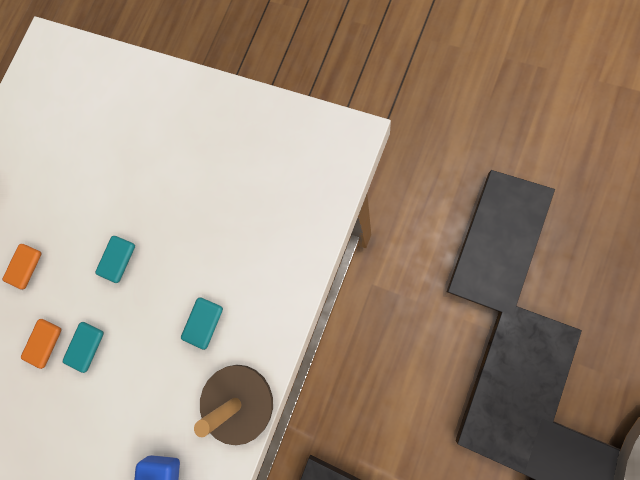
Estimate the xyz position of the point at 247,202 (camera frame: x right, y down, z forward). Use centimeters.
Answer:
(-9.6, -4.9, 49.8)

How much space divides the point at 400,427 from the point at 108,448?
2.690 ft

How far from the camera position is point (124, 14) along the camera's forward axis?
4.768 ft

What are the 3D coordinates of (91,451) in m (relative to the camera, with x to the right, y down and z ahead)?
(-0.288, 0.266, 0.475)

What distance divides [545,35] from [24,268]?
147.3 centimetres

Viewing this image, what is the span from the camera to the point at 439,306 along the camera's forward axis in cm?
110.6

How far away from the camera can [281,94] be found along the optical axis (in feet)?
1.693

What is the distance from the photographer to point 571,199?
109.9cm

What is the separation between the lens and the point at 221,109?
52.6cm

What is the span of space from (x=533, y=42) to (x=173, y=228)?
1.265 m

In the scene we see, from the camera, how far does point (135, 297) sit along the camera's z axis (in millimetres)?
500

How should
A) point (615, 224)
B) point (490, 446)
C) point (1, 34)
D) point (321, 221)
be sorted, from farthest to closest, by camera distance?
1. point (1, 34)
2. point (615, 224)
3. point (490, 446)
4. point (321, 221)

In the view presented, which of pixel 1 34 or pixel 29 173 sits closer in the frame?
pixel 29 173

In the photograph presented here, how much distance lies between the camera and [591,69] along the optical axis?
1151mm

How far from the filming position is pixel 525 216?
1.063 metres

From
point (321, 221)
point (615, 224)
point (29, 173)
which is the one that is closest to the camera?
point (321, 221)

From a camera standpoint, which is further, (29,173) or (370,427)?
(370,427)

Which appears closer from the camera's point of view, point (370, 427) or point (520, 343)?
point (520, 343)

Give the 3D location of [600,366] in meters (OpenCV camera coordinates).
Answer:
(0.758, 0.342, 1.019)

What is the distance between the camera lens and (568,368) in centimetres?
98.5

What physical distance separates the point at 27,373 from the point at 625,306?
1338 millimetres

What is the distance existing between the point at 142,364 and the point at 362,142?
15.81 inches

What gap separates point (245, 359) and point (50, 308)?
287 millimetres
